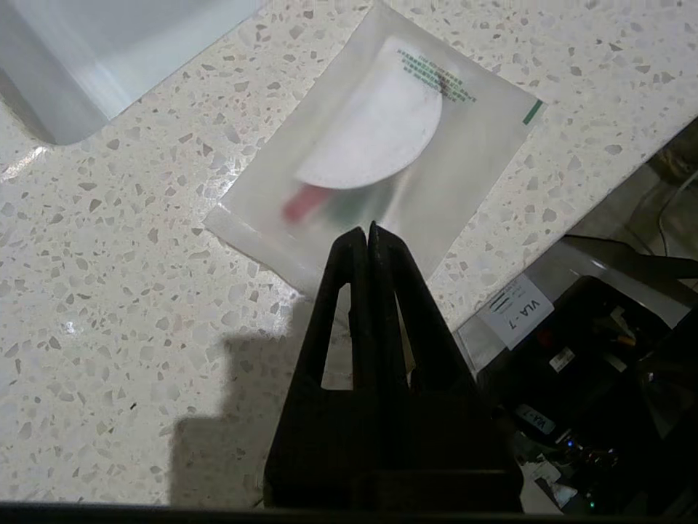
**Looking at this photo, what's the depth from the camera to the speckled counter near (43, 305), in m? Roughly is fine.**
0.15

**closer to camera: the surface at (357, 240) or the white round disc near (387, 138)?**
surface at (357, 240)

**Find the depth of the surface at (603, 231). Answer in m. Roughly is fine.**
1.01

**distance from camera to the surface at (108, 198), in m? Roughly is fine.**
0.15

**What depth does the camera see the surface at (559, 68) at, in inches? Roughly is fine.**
7

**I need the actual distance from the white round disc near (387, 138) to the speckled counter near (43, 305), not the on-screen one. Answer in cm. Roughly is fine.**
12

